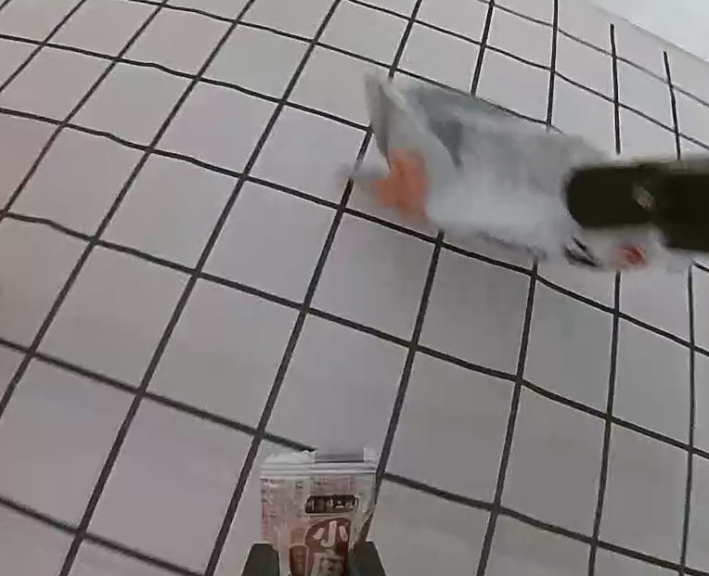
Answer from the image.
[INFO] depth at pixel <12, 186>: 24 centimeters
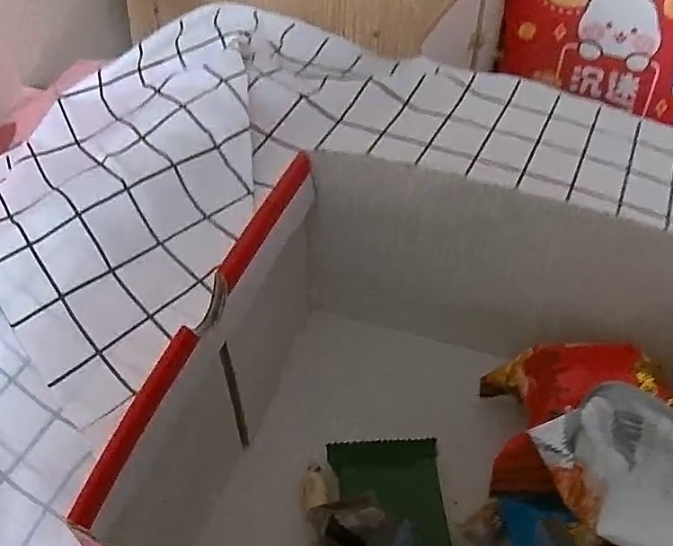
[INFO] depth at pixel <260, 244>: 29 centimeters
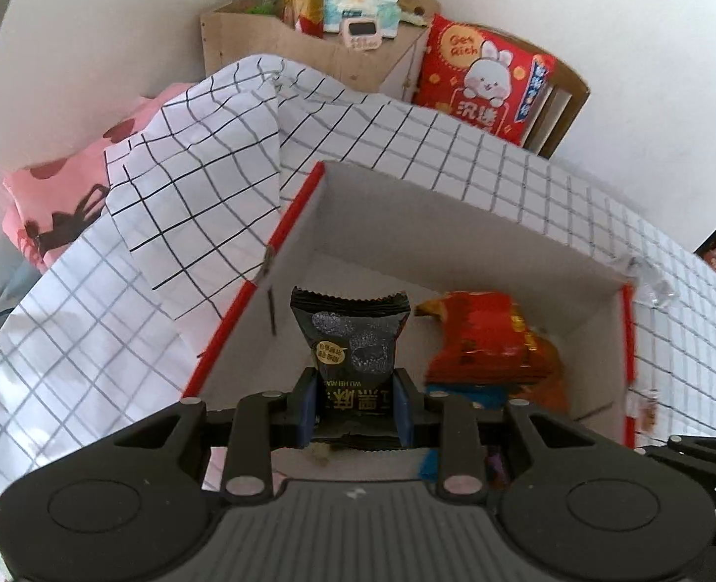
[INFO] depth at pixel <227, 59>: 54 centimeters
